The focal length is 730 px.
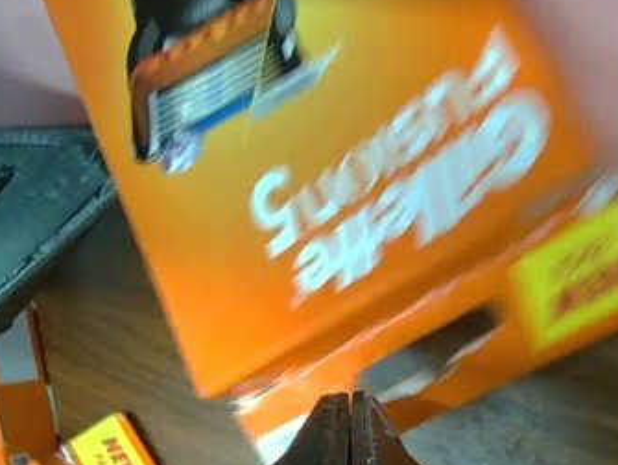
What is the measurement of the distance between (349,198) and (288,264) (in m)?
0.02

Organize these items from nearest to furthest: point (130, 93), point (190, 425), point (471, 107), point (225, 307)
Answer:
point (471, 107), point (225, 307), point (130, 93), point (190, 425)

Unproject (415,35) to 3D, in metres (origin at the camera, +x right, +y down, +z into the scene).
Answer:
(0.021, -0.038, 0.145)

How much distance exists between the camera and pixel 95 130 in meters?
0.19

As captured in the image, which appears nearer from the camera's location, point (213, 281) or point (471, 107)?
point (471, 107)

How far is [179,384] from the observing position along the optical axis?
0.24m

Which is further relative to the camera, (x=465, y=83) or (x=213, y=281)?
(x=213, y=281)

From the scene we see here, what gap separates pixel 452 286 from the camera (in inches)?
5.50

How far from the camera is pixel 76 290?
27.3 centimetres

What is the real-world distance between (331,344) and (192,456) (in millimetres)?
108

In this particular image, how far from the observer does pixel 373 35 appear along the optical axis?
0.15m

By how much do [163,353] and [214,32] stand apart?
119mm

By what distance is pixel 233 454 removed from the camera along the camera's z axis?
22.8 cm

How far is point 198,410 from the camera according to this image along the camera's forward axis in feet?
0.78

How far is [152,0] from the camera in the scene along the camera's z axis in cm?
18.1

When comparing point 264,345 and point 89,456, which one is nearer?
point 264,345

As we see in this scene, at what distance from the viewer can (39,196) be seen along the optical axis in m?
0.20

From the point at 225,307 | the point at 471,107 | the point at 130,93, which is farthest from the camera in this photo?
the point at 130,93

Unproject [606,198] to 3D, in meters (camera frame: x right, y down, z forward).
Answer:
(0.053, -0.006, 0.128)

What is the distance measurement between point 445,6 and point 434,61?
11mm

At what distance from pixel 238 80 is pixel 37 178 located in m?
0.07

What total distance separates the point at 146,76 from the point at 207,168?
0.03 metres

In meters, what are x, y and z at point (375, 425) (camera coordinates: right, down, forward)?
(0.011, 0.032, 0.119)
